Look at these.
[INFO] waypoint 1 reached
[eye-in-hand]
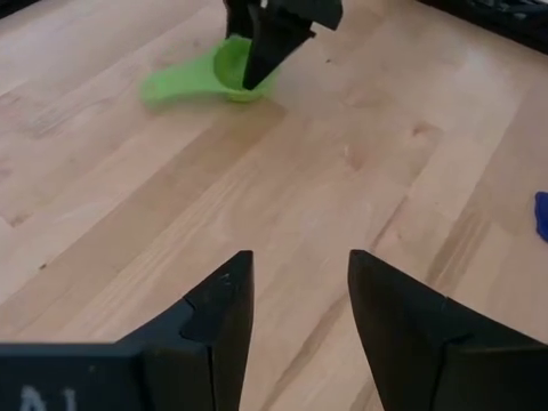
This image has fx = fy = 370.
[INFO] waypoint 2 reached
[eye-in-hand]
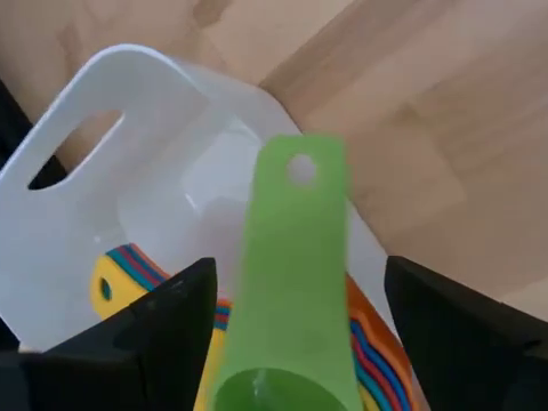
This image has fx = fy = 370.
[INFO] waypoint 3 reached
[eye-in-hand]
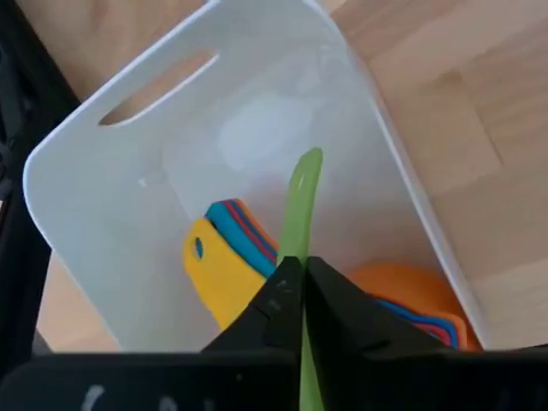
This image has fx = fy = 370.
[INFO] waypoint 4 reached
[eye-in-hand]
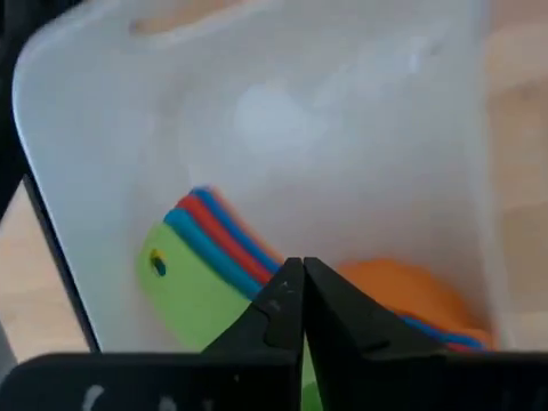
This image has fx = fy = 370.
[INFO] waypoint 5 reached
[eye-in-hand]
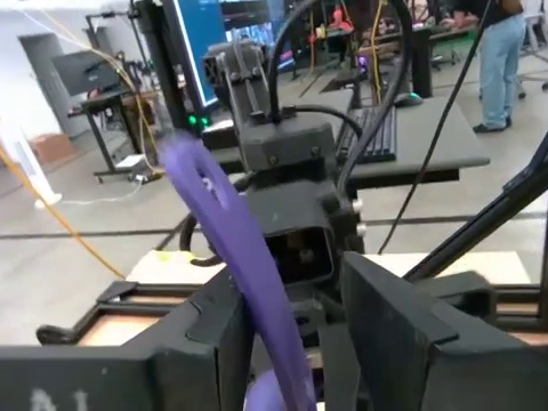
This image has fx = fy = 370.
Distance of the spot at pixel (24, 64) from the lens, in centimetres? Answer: 557.7 centimetres
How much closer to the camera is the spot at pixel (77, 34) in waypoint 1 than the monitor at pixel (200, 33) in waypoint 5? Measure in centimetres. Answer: 44.7 centimetres
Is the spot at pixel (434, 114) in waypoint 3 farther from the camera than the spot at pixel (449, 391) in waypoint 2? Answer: yes
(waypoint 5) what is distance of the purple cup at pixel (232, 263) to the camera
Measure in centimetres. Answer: 8.1 centimetres
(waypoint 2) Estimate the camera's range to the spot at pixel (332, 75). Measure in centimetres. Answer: 16.8 centimetres
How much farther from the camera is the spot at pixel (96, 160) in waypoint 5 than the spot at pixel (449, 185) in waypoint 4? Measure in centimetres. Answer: 531.9 centimetres
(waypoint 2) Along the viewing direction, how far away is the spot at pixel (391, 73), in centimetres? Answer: 16.0 centimetres
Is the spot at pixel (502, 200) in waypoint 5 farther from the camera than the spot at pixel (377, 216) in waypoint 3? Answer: yes
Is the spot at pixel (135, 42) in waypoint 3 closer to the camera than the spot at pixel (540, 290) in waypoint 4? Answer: no
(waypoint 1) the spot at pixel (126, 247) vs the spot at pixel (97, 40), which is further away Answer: the spot at pixel (97, 40)
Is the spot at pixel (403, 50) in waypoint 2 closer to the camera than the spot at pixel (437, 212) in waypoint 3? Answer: yes
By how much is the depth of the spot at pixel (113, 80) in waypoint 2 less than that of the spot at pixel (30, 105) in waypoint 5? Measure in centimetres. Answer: 553.1 centimetres
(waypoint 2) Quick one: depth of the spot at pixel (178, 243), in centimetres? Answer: 21.8 centimetres
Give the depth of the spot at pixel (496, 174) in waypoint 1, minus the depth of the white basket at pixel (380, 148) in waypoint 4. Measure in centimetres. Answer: 19.2 centimetres
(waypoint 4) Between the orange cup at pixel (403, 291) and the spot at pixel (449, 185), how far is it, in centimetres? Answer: 5.1 centimetres
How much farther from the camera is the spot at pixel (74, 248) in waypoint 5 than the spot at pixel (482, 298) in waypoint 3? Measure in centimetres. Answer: 298.0 centimetres
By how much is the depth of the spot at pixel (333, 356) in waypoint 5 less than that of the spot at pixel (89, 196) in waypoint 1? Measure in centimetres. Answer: 13.6 centimetres
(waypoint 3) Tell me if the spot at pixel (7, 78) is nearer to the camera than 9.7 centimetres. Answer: no
